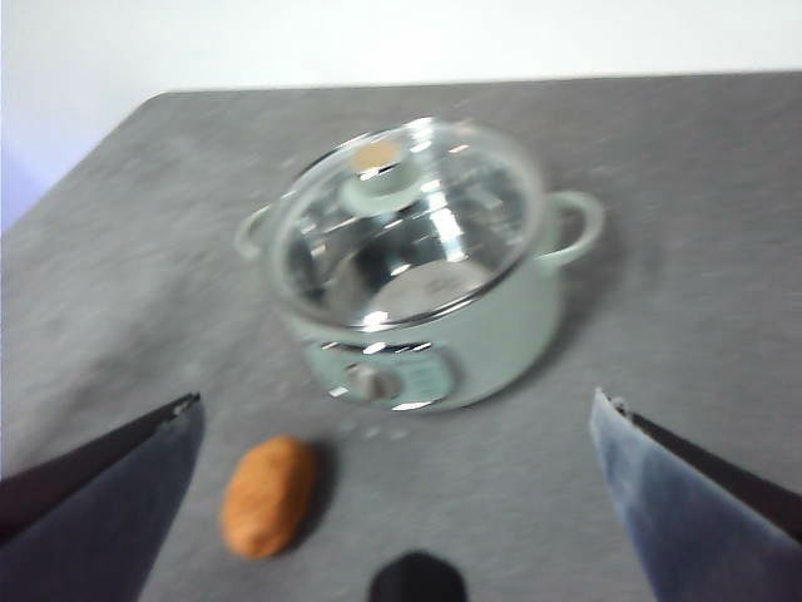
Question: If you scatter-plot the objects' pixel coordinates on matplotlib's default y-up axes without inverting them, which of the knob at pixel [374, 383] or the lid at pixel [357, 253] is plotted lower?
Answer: the lid

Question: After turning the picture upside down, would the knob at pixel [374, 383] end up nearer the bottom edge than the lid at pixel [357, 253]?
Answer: no

